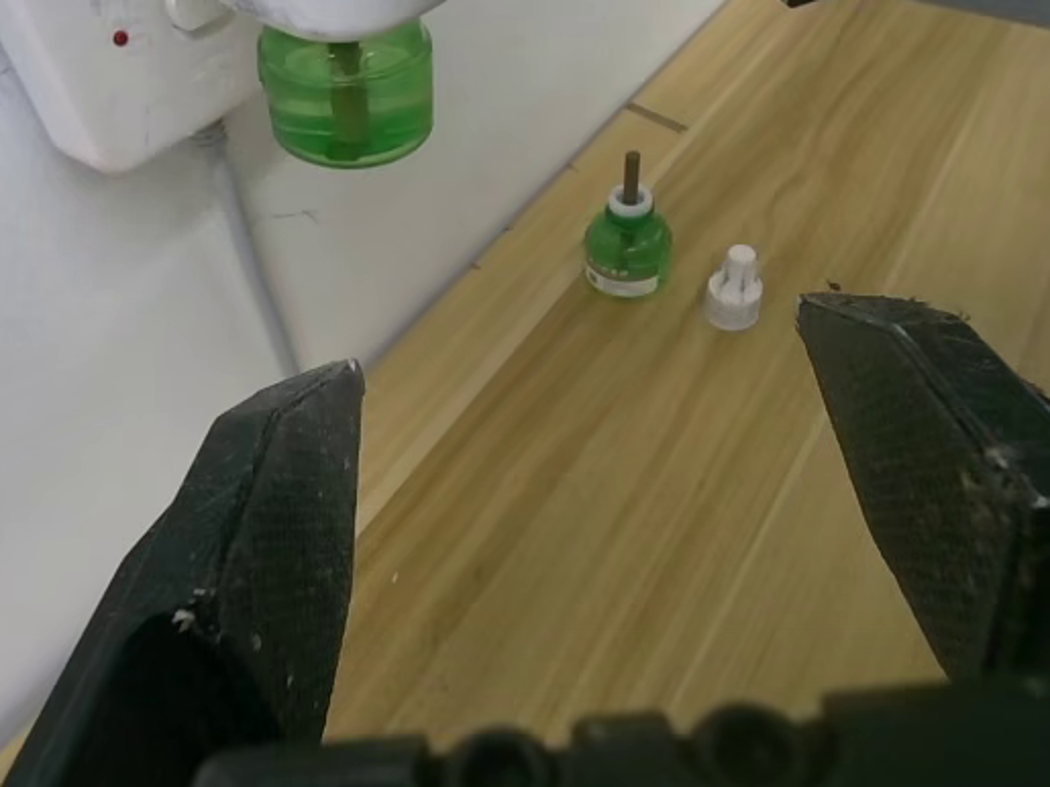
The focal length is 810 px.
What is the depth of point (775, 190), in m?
0.48
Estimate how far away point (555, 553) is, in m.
0.34
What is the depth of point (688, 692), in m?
0.30
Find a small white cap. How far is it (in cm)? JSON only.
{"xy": [737, 286], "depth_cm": 40.8}
